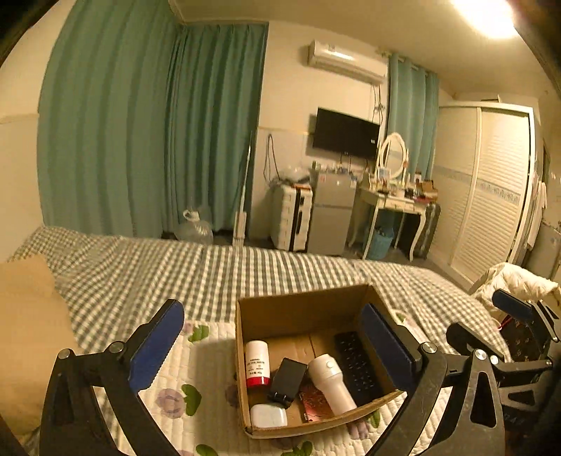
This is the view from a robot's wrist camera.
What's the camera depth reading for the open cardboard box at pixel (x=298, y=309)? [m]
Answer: Approx. 0.325 meters.
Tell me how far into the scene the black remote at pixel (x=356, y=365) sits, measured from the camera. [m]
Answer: Approx. 0.294 meters.
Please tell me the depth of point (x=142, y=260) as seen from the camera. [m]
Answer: Approx. 0.467 meters.
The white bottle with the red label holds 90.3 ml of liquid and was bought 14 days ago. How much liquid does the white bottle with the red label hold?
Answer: 90.3 ml
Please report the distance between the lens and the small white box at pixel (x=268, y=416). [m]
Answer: Approx. 0.216 meters.
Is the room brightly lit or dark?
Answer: The room is well lit, with a bright light on the ceiling at the upper right.
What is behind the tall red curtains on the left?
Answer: The tall curtains on the left are green rather than red, and they are closed, so what is behind them can't be seen.
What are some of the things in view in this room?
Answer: Curtains, air conditioner, TV, mirror, wardrobe, bed, cardboard box, bottles
